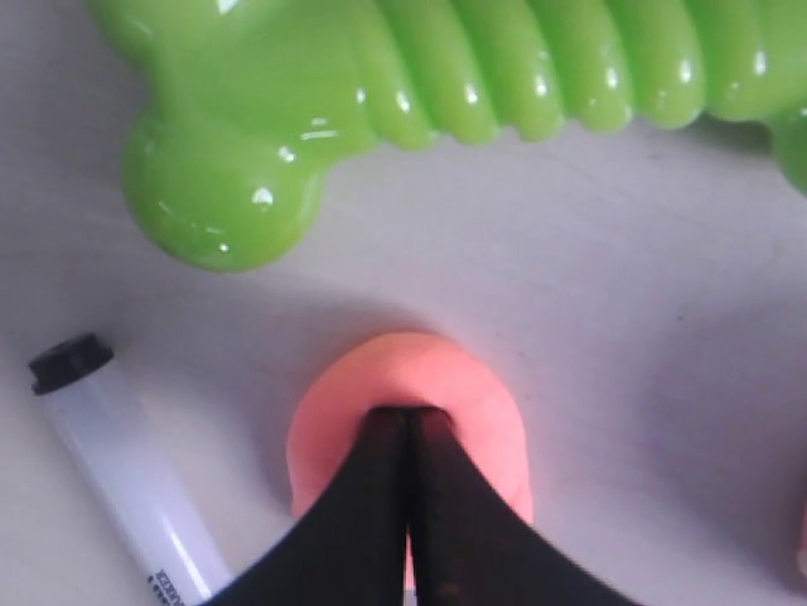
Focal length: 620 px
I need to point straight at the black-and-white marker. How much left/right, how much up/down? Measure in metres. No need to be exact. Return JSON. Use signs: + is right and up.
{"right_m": -0.06, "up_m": -0.01}
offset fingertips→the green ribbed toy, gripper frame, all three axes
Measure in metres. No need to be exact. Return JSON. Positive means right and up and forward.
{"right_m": 0.00, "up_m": 0.07, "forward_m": -0.01}
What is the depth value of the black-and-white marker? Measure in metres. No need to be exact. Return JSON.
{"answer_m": 0.12}
